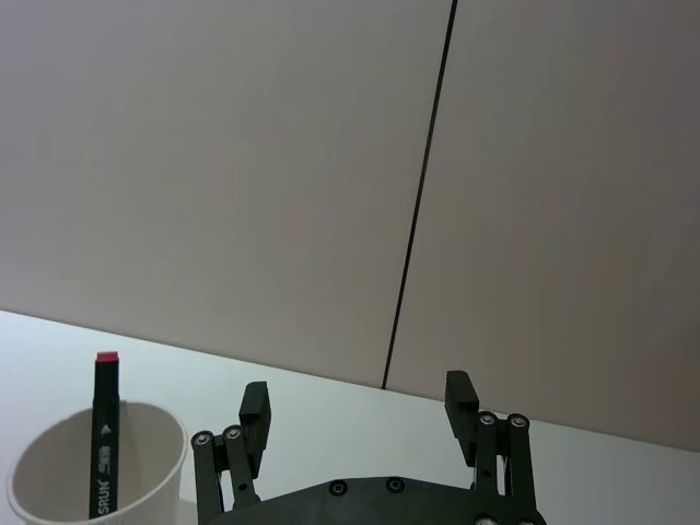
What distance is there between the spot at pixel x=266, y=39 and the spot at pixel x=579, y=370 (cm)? approx. 43.5 centimeters
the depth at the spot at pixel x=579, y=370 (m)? approx. 0.433 meters
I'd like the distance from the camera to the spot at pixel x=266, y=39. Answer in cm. approx. 37.3 centimeters
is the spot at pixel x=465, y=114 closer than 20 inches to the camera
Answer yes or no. yes
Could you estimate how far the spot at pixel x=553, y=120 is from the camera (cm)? approx. 35.2 centimeters
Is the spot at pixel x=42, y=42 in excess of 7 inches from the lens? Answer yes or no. yes
